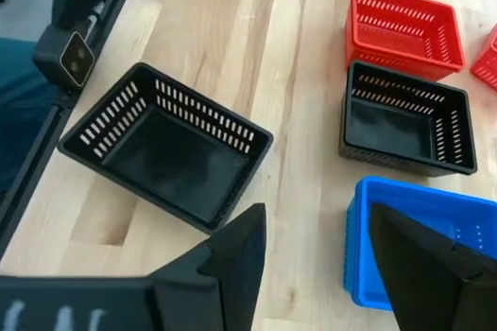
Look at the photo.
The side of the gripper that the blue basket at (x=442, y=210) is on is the right.
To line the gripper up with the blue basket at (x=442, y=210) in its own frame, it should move 15.6 centimeters right and 11.1 centimeters down.
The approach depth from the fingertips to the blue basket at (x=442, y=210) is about 20.1 centimeters.
